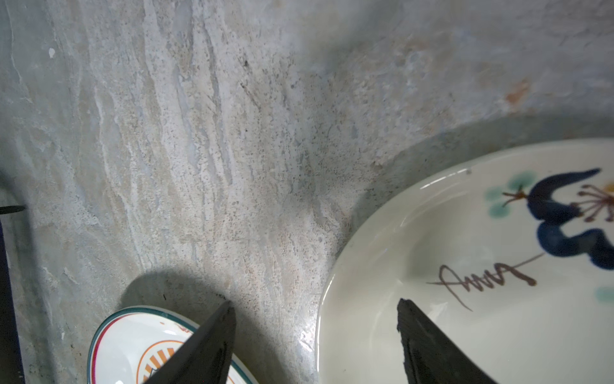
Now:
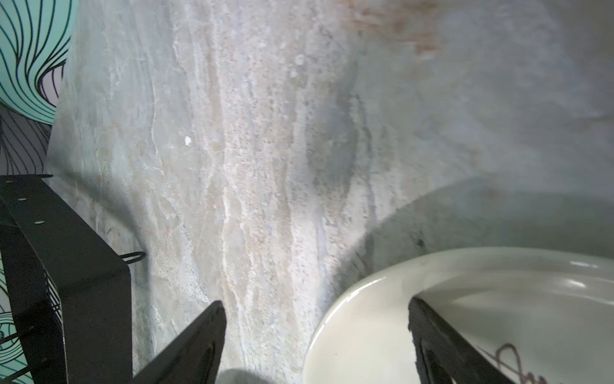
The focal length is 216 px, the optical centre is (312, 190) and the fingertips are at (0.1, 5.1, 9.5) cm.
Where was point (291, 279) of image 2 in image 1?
[165, 150]
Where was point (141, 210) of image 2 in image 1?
[12, 156]
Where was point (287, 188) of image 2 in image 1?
[147, 62]
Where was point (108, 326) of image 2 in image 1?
out of view
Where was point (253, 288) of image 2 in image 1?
[136, 179]
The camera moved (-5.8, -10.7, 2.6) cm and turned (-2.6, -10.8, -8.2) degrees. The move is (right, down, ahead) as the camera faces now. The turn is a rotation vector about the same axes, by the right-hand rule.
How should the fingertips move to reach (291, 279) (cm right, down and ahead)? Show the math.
Match in image 1: (165, 150)
Lens distortion: small
Corrected for the turn = (165, 150) rotated by (2.6, 10.8, 8.2) degrees = (224, 128)
Shift in y = 128 − 279 = -151 px
Pixels from centre = 128 − 190 = -62 px
Depth = (focal length × move down − pixels from centre × move ahead) ÷ shift = (216 × (-10.7) − (-62) × 2.6) ÷ (-151) = (-2311.2 − (-161.2)) ÷ (-151) = -2150 ÷ (-151) = 14.2 cm
Right of the camera ≈ -1.4 cm
Down from the camera ≈ 5.5 cm
Offset = (right, down, depth) − fingertips = (-1.4, 5.5, 14.2) − (0.1, 5.1, 9.5) = (-1.5, 0.4, 4.7) cm
Would the fingertips close on that exact spot? no
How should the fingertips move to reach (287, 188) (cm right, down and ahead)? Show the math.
Match in image 1: (147, 62)
Lens distortion: small
Corrected for the turn = (147, 62) rotated by (2.6, 10.8, 8.2) degrees = (218, 45)
Shift in y = 45 − 188 = -143 px
Pixels from centre = 45 − 190 = -145 px
Depth = (focal length × move down − pixels from centre × move ahead) ÷ shift = (216 × (-10.7) − (-145) × 2.6) ÷ (-143) = (-2311.2 − (-377)) ÷ (-143) = -1934.2 ÷ (-143) = 13.5 cm
Right of the camera = (x − centre x) × depth ÷ focal length = (287 − 312) × 13.5 ÷ 216 = -1.6 cm
Down from the camera = (y − centre y) × depth ÷ focal length = (188 − 190) × 13.5 ÷ 216 = -0.1 cm
Offset = (right, down, depth) − fingertips = (-1.6, -0.1, 13.5) − (0.1, 5.1, 9.5) = (-1.7, -5.2, 4.0) cm
Would the fingertips close on that exact spot? no
